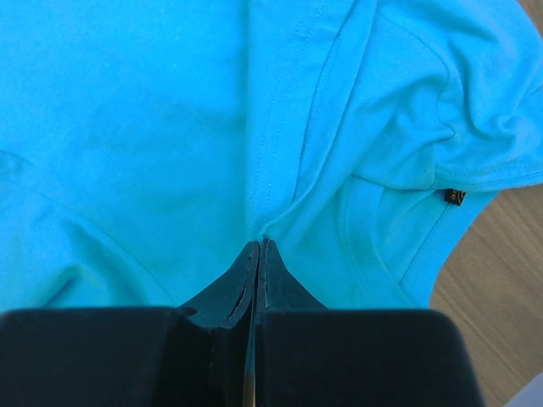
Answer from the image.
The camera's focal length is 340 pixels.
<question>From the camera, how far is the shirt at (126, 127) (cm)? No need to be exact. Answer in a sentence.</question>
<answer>The estimated depth of the shirt at (126, 127) from the camera is 19 cm.</answer>
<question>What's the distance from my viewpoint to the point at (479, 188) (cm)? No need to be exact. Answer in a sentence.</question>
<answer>The estimated depth of the point at (479, 188) from the camera is 20 cm.</answer>
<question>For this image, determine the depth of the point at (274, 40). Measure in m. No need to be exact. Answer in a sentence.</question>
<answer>Relative to the camera, the point at (274, 40) sits at a depth of 0.18 m.</answer>
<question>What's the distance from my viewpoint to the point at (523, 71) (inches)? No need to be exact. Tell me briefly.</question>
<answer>The depth of the point at (523, 71) is 7 in.</answer>
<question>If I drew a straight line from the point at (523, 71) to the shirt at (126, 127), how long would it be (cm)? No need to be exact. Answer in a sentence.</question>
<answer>The vector from the point at (523, 71) to the shirt at (126, 127) has a length of 23 cm.</answer>
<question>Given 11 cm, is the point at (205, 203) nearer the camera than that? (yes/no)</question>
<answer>no</answer>
